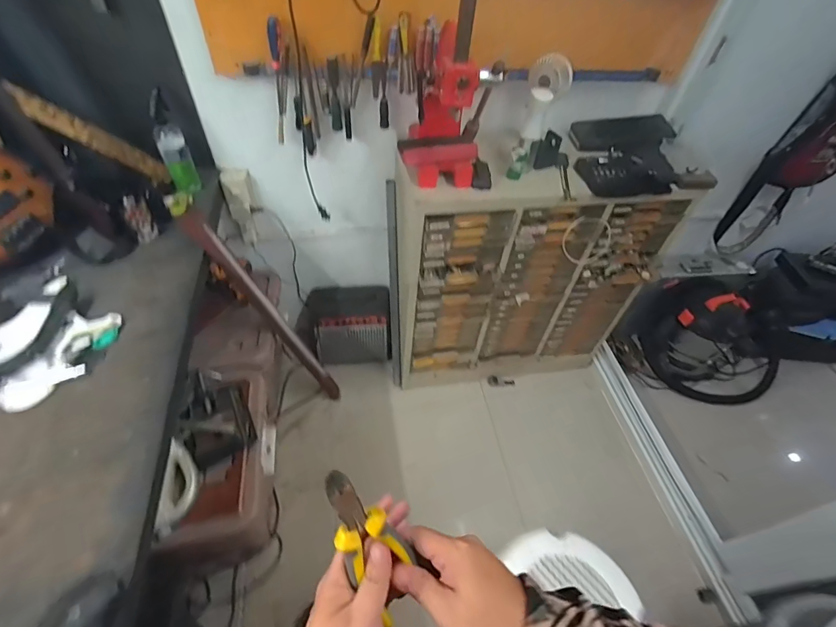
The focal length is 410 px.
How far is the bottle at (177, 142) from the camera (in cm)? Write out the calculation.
Edge pixels: (153, 89), (193, 195)
Actual size ~ 28.8 cm
Size in the image = sqrt((193 - 153)**2 + (195 - 89)**2) = 113 px
Distance = focal length * actual size / size in the image = 410 * 28.8 / 113 = 104.5 cm
